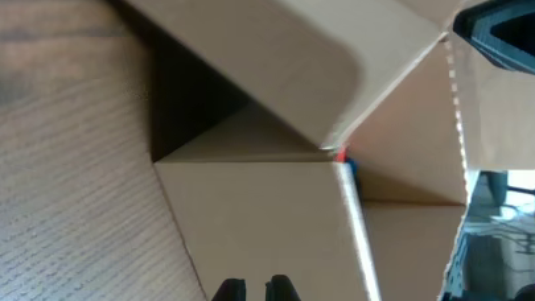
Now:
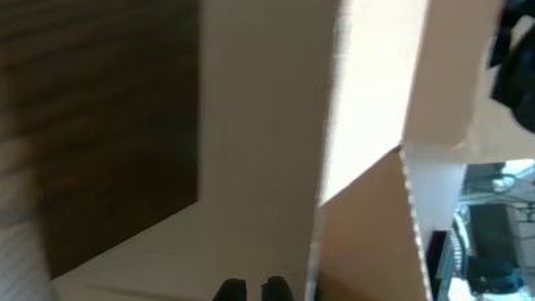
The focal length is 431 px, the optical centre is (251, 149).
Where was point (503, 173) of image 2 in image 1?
[505, 204]
